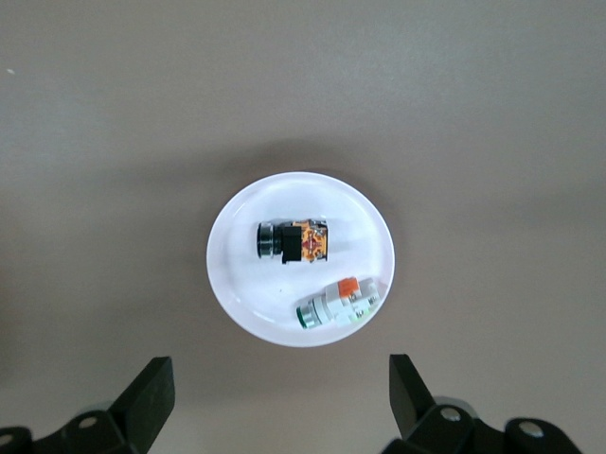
1. Is it an upward or downward move in the gripper's image to point at the orange switch at (293, 241)?
up
2. How far forward, along the gripper's axis, is the orange switch at (293, 241) from the tips of the jaws in centimetres? No need to be exact.
~18 cm
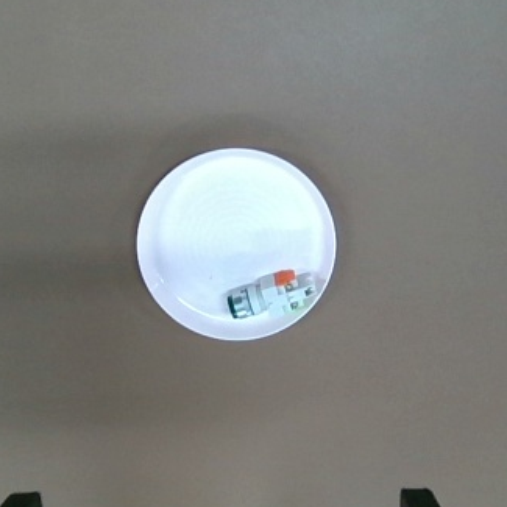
3. Is it an upward or downward move in the gripper's image to point at the pink plate at (212, 242)?
up
4. How far forward, along the gripper's axis, is the pink plate at (212, 242) from the tips of the jaws in centimetres? No need to be exact.
~42 cm
